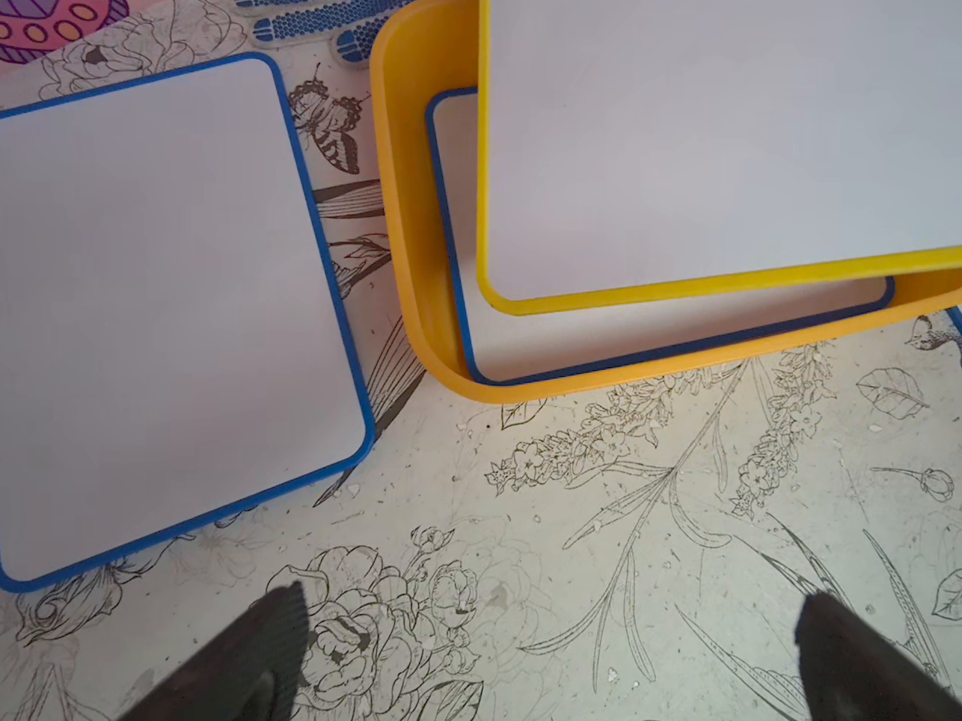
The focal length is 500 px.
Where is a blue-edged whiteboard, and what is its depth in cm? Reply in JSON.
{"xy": [170, 397], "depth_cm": 30.6}
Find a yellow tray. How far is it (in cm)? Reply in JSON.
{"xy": [425, 48], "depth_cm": 33.2}
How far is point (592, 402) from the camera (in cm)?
32.5
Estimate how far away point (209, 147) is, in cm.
35.3
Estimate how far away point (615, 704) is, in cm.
27.9
